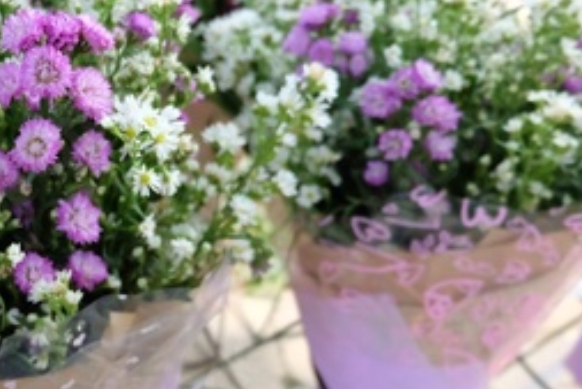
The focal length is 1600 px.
The purple flower cluster at [419, 111] width in inches? Round it. Return JSON.
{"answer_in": 3}

So how far away from us is the purple flower cluster at [419, 111] in this picture in inches? Round it. Return JSON.
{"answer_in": 42}

